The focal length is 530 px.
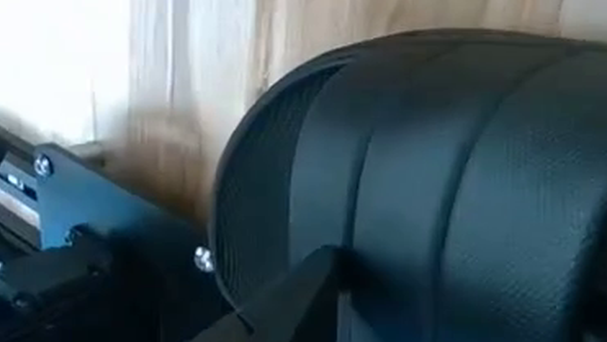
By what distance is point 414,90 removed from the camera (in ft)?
0.315

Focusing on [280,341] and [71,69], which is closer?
[280,341]

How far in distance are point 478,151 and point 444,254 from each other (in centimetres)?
1.7

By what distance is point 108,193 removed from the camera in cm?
22.6

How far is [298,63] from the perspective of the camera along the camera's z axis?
0.576 ft

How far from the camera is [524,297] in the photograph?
0.073m

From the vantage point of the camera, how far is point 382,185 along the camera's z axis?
0.309ft

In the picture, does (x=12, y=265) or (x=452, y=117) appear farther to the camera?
(x=12, y=265)

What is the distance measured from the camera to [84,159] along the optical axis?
254mm

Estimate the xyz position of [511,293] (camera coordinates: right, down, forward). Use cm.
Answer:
(3.1, 1.8, 7.5)

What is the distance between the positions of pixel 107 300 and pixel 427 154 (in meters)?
0.159

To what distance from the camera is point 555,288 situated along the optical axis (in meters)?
0.069

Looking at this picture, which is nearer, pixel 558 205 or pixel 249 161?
pixel 558 205

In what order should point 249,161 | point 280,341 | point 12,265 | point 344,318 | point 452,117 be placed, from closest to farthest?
1. point 280,341
2. point 452,117
3. point 344,318
4. point 249,161
5. point 12,265

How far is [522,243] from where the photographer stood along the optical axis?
0.242 feet

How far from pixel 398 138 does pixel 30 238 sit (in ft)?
0.818

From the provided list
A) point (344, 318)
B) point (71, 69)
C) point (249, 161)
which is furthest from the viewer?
point (71, 69)

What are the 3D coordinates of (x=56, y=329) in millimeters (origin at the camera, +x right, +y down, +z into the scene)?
(-84, 55, 193)

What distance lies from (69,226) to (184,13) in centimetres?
11.1

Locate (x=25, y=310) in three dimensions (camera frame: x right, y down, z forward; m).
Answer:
(-0.095, 0.048, 0.197)

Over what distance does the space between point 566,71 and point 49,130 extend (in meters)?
0.258

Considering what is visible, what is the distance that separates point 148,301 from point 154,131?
0.069m

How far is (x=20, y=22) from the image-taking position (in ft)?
0.884
